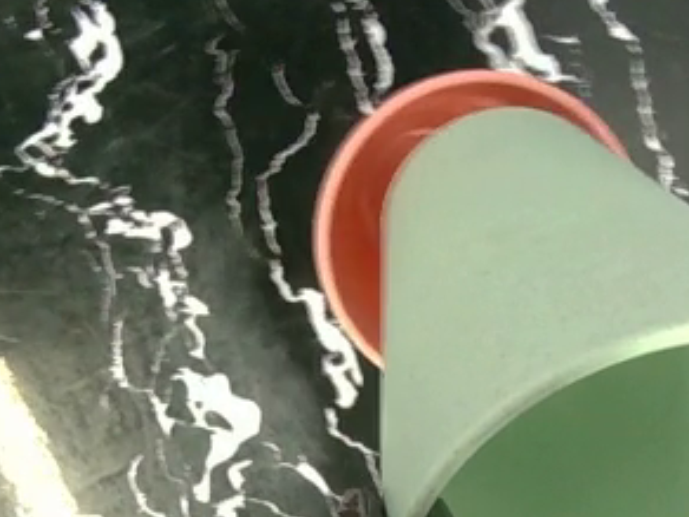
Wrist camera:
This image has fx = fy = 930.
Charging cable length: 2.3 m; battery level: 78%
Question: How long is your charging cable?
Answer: The charging cable is 2.3 m long.

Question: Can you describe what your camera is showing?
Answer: A pale green cup is in front of a reddish-pink round cup or bowl, on a dark surface with white marble-like veins.

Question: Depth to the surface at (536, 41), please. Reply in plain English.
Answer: Looks like 0.368 m.

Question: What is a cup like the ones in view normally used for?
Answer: Holding drinks

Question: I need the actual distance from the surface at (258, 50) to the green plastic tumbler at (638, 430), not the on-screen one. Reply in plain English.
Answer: Best guess: 0.235 m.

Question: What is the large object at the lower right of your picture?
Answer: It is a pale green cup with its open end facing the camera.

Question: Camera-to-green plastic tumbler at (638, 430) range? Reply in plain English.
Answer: Looks like 0.182 m.

